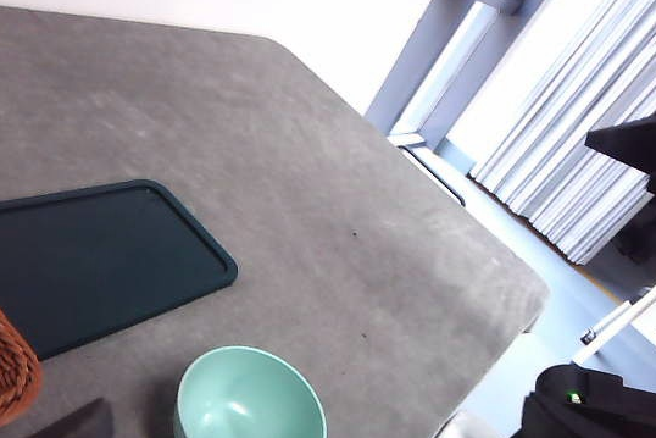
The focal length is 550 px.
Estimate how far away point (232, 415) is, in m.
0.46
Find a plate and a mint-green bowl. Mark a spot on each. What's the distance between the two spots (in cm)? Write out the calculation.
Plate: at (78, 266), depth ~ 49.6 cm
Mint-green bowl: at (251, 421), depth ~ 46.5 cm
Offset in the image plane ~ 20.5 cm
Depth offset = 49.6 - 46.5 = 3.1 cm
Distance = sqrt(offset in the image plane**2 + depth offset**2) = sqrt(20.5**2 + 3.1**2) = 20.7 cm
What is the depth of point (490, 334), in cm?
78.1
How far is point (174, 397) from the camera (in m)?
0.46
